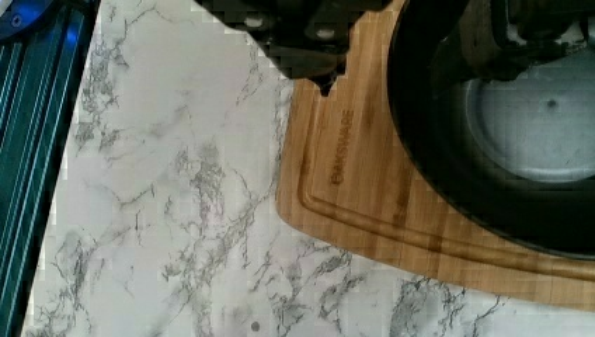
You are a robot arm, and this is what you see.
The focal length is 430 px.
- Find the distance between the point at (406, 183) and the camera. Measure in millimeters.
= 266
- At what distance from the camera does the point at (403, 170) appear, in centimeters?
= 26.7
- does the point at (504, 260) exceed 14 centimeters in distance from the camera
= Yes
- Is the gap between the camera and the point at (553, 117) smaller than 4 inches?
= No
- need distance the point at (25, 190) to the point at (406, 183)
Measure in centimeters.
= 33.1
